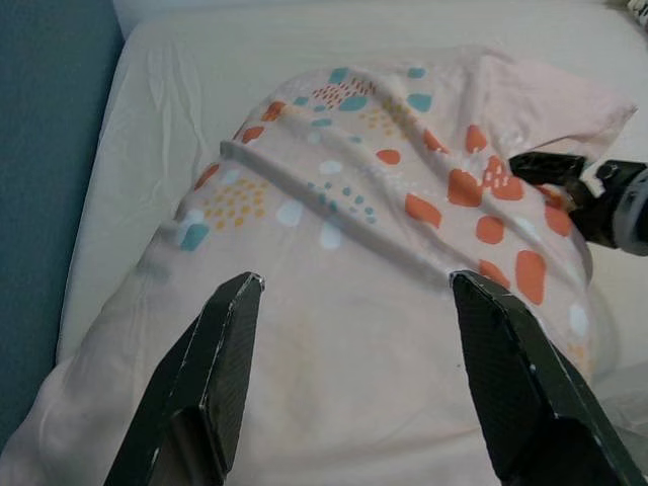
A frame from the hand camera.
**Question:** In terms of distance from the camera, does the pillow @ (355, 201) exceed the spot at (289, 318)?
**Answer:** yep

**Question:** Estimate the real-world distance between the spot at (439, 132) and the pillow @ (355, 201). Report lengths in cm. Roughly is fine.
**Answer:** 12 centimetres

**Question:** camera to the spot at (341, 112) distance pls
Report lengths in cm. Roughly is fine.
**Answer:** That's 38 centimetres.

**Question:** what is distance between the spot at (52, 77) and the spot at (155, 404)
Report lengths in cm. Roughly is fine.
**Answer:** Looks like 54 centimetres.

